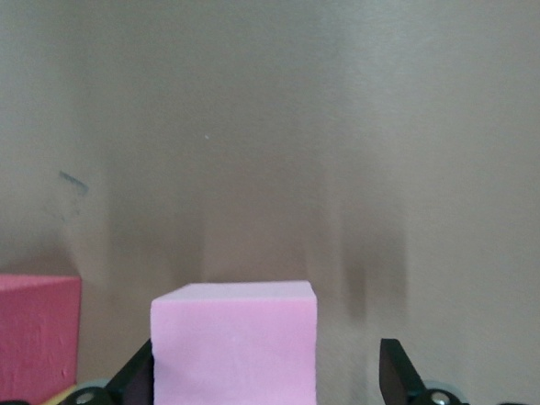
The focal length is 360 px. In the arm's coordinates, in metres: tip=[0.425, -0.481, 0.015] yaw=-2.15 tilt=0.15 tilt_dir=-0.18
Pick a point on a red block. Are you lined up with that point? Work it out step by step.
Red block: at (36, 341)
Spot straight below the gripper: (274, 358)
Gap right in the picture ≈ -0.112 m
Gap up in the picture ≈ 0.009 m
Picture right, in the arm's axes = (cos(yaw), sin(yaw)) = (cos(-2.15), sin(-2.15)) = (-0.547, -0.837)
Picture up, in the arm's axes = (-sin(yaw), cos(yaw)) = (0.837, -0.547)
Move = gap right × picture right + gap up × picture up = -0.112 × (-0.547, -0.837) + 0.009 × (0.837, -0.547) = (0.069, 0.089) m
New position = tip + move = (0.425, -0.481) + (0.069, 0.089) = (0.494, -0.392) m
Distance to move = √(0.069² + 0.089²) = 0.113 m
Lined up (within 0.02 m)? 0.113 ≥ 0.02, so no
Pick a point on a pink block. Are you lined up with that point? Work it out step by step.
Pink block: at (234, 359)
Spot straight below the gripper: (274, 358)
Gap right in the picture ≈ -0.010 m
Gap up in the picture ≈ 0.011 m
Picture right, in the arm's axes = (cos(yaw), sin(yaw)) = (cos(-2.15), sin(-2.15)) = (-0.547, -0.837)
Picture up, in the arm's axes = (-sin(yaw), cos(yaw)) = (0.837, -0.547)
Move = gap right × picture right + gap up × picture up = -0.010 × (-0.547, -0.837) + 0.011 × (0.837, -0.547) = (0.015, 0.002) m
New position = tip + move = (0.425, -0.481) + (0.015, 0.002) = (0.440, -0.479) m
Distance to move = √(0.015² + 0.002²) = 0.015 m
Lined up (within 0.02 m)? 0.015 < 0.02, so yes
